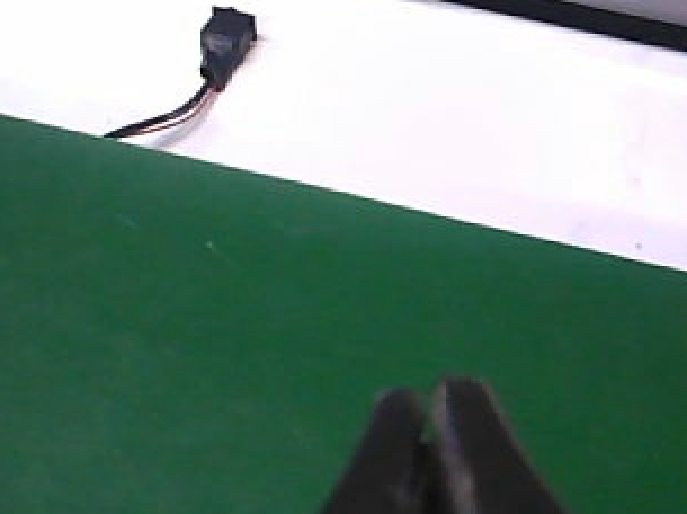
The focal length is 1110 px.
> For this image, determine the depth of the spot at pixel <444, 506>.
90 mm.
> Work out which of the spot at pixel <600, 89> and the spot at pixel <16, 391> is closer to the camera.
The spot at pixel <16, 391>.
> I want to know how far the spot at pixel <158, 337> is from the camera.
344 mm.
> What's the depth to the spot at pixel <530, 436>?
324 mm.
> Estimate how far from the lens the spot at pixel <575, 282> is.
352 mm.
